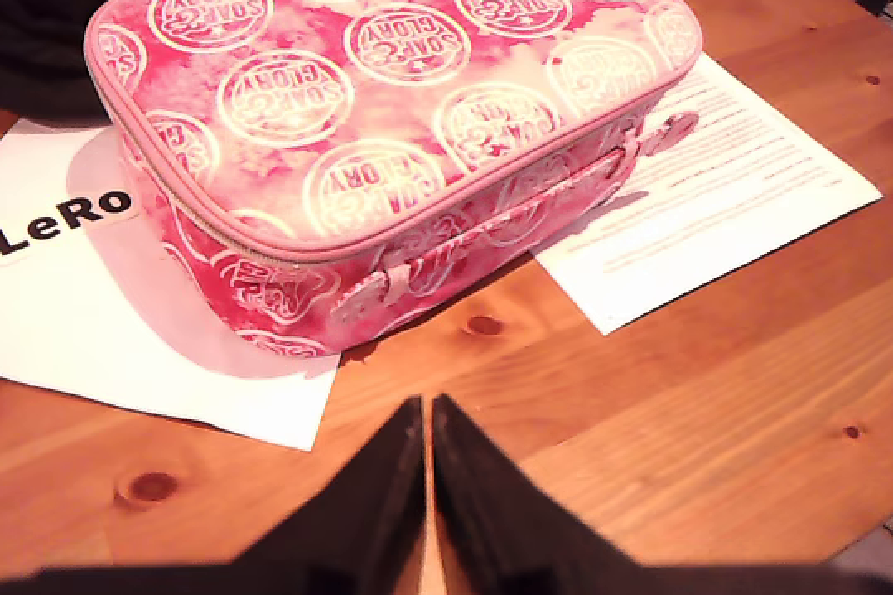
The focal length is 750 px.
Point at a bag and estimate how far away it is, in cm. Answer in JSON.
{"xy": [366, 105], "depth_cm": 29.1}
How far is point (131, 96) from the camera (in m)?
0.291
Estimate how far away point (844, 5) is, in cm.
50.6
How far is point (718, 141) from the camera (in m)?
0.418
